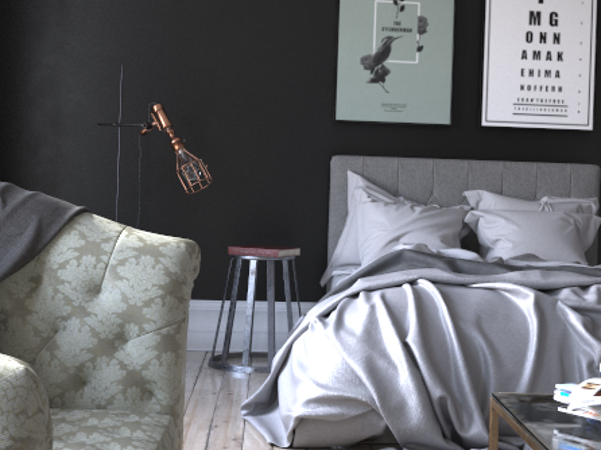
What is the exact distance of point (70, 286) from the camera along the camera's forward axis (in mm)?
3783

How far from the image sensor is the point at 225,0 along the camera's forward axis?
782 centimetres

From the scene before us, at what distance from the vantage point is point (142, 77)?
7830mm

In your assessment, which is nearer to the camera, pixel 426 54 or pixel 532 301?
pixel 532 301

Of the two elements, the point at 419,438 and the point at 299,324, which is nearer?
the point at 419,438

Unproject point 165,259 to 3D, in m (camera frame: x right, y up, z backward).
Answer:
(-0.42, -0.11, -3.84)

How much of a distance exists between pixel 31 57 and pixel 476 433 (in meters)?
4.26

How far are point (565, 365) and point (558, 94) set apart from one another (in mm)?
3130

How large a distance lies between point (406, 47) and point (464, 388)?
133 inches

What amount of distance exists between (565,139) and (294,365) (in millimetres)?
3331

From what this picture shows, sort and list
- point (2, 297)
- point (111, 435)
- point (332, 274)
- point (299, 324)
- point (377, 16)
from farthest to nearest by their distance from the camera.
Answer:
point (377, 16) → point (332, 274) → point (299, 324) → point (2, 297) → point (111, 435)

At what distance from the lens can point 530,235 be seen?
7.17 metres

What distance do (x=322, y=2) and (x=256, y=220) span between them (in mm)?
1498

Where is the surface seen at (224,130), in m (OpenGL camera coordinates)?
(-0.49, 0.62, -7.86)

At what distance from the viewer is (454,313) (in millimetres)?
5254

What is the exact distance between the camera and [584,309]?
5267 millimetres

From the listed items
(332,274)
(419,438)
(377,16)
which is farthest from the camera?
(377,16)

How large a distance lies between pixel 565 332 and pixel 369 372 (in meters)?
0.91

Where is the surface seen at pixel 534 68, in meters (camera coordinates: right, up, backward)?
(1.56, 1.05, -7.84)

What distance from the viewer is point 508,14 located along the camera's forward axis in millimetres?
7818

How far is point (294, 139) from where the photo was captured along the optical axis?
7.87 metres

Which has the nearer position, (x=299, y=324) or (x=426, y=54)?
(x=299, y=324)

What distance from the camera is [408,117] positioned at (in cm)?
783
